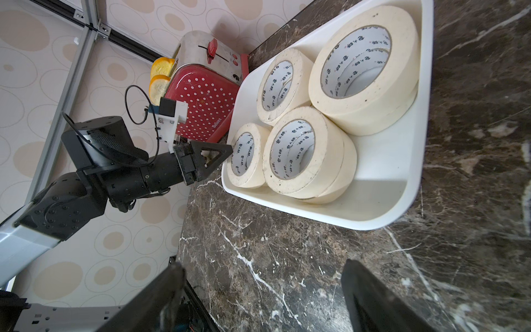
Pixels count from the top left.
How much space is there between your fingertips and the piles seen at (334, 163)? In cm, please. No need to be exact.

~16 centimetres.

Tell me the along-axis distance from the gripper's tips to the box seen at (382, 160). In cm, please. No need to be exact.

~15 centimetres.

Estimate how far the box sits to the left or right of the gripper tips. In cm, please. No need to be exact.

15 centimetres right.

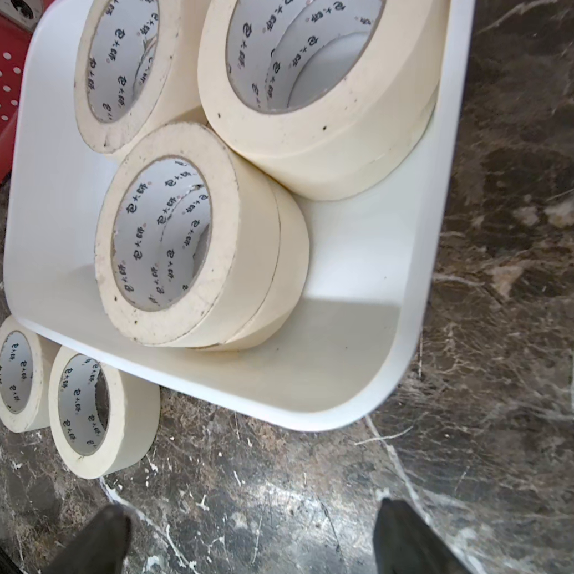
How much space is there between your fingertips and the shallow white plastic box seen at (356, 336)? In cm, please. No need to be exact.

~14 centimetres.

